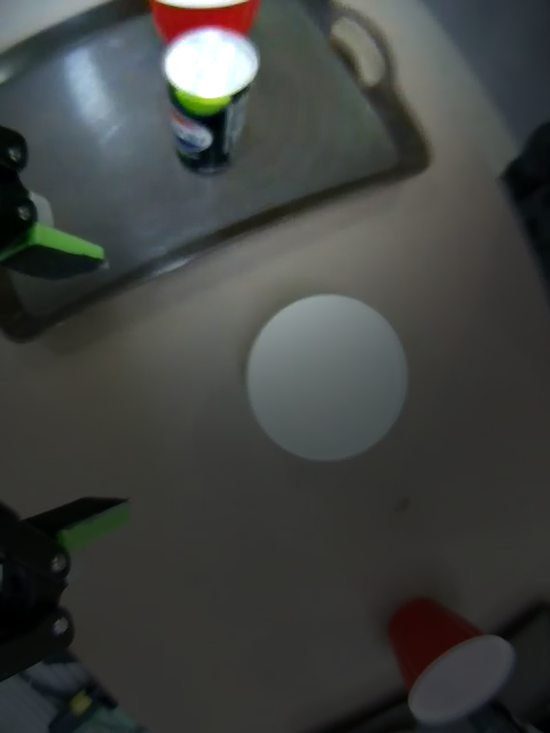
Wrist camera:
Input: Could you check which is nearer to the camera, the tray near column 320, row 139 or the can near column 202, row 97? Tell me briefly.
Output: The can.
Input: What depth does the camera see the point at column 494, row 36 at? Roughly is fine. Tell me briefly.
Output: The camera is 106 cm from the point at column 494, row 36.
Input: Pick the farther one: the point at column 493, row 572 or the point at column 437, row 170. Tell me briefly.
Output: My answer is the point at column 493, row 572.
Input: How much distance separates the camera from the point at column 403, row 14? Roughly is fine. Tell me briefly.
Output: That's 30 cm.
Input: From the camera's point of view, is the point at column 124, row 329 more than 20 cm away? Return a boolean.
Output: True
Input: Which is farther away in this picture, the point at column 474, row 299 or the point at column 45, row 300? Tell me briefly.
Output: That would be the point at column 474, row 299.
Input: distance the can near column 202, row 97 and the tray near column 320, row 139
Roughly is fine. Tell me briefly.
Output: Looks like 13 cm.
